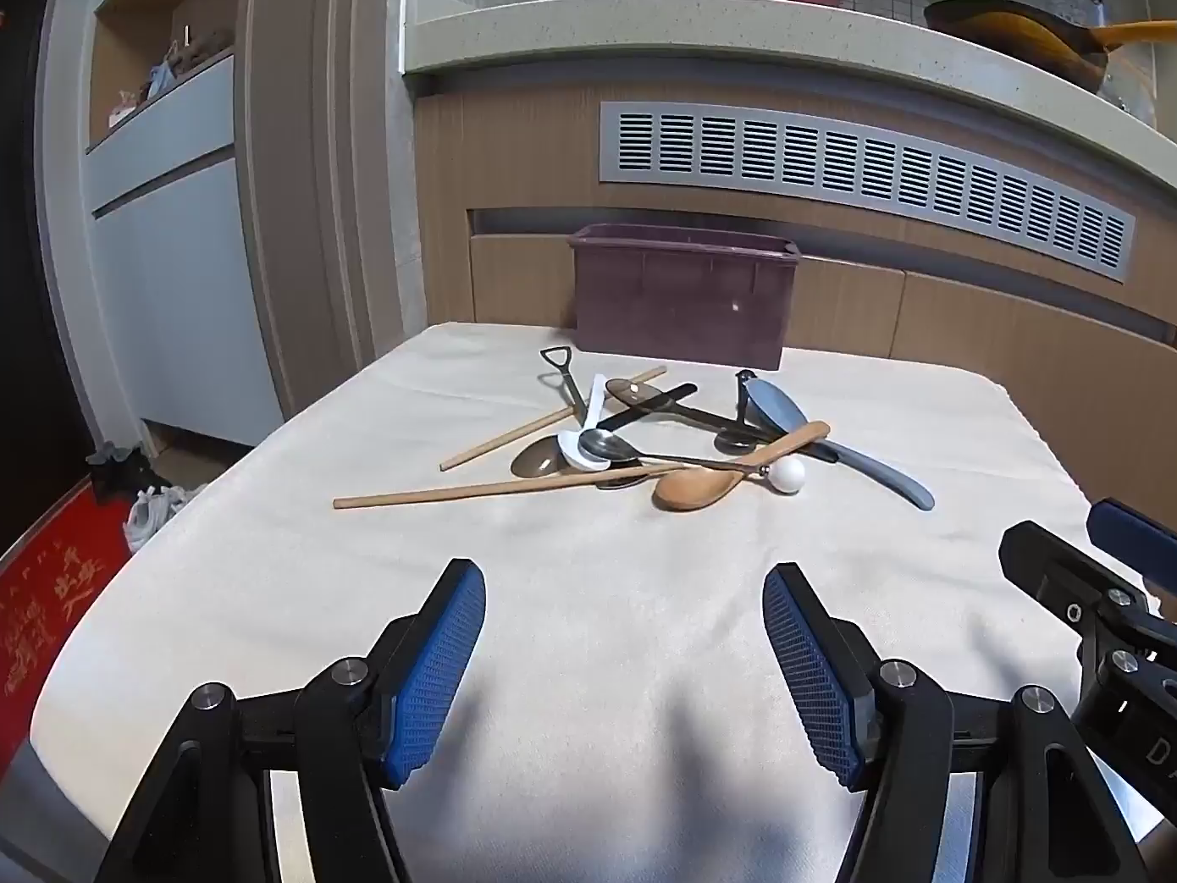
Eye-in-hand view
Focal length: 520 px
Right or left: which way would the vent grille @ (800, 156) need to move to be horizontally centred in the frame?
left
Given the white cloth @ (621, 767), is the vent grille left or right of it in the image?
right
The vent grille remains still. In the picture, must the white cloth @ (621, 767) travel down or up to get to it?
up
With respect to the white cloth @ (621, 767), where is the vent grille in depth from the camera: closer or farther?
farther
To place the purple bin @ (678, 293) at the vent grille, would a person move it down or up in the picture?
up
